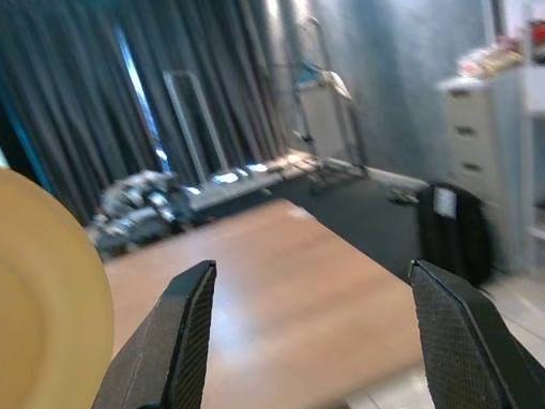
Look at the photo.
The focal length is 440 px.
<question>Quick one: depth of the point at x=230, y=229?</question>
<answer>approximately 88.3 centimeters</answer>
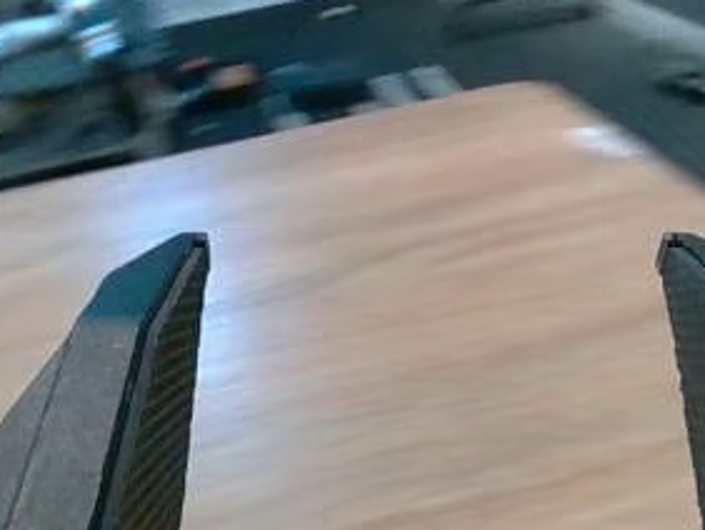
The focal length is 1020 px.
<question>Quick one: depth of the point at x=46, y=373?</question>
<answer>approximately 8.2 centimeters</answer>
